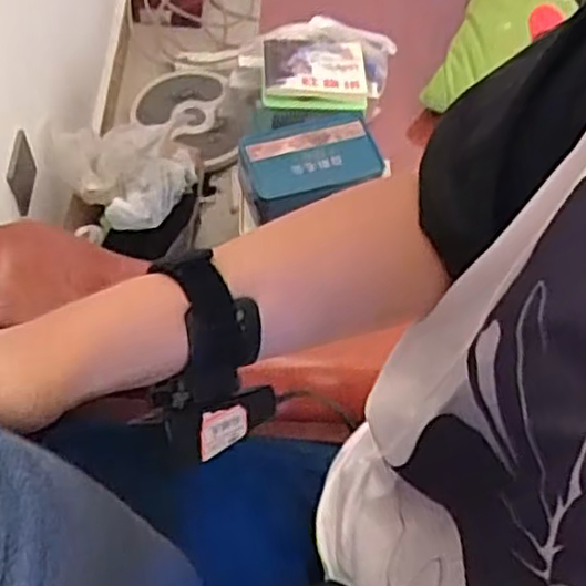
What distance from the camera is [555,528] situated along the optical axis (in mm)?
255

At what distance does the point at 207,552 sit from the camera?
2.846ft

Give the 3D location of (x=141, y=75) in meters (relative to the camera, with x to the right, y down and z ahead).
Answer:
(-0.336, -0.480, 1.738)

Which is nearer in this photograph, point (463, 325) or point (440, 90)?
point (463, 325)

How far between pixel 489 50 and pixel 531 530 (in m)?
0.992

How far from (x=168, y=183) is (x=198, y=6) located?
0.751 meters

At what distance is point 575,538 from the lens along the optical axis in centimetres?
24.4

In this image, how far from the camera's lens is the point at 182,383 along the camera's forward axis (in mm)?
360

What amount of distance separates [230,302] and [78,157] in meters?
0.961

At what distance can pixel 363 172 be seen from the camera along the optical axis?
0.814 meters

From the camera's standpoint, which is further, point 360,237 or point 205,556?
point 205,556

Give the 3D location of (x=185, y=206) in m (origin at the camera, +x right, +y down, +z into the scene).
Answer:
(-0.177, -0.142, 1.293)

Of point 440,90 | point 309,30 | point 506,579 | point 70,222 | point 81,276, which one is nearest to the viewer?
point 506,579

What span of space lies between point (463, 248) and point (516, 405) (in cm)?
11.1

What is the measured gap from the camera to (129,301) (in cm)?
32.9

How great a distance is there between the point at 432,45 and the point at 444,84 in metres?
0.521

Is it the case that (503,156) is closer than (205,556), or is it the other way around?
(503,156)

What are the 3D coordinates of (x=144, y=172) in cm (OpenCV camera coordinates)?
(-24.1, -19.6, 127.4)

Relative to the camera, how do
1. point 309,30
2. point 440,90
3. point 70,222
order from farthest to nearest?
point 70,222 > point 440,90 > point 309,30

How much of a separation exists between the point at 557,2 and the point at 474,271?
0.904m

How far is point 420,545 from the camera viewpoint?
0.360 m

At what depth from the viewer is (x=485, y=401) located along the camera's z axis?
0.300 meters

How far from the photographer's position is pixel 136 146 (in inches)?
50.02
